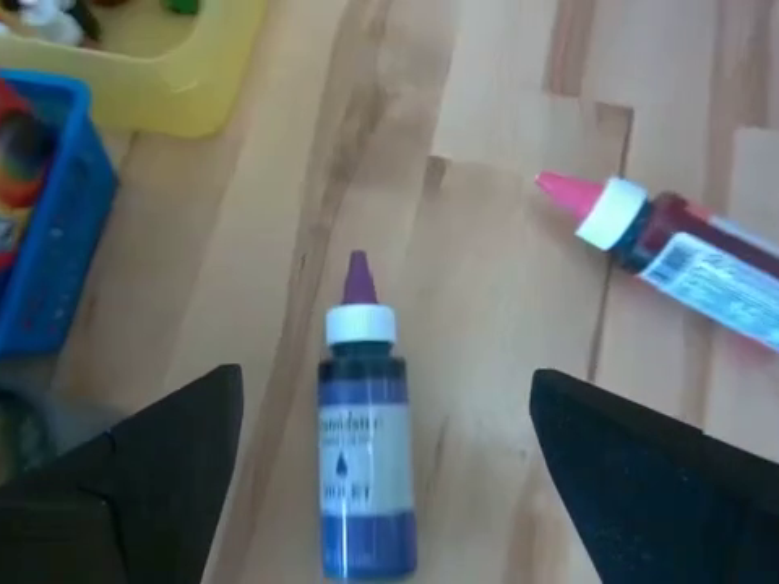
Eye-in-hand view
To bring the fingertips to the purple bottle, the gripper must move 4 millimetres left, 54 millimetres down and 59 millimetres forward.
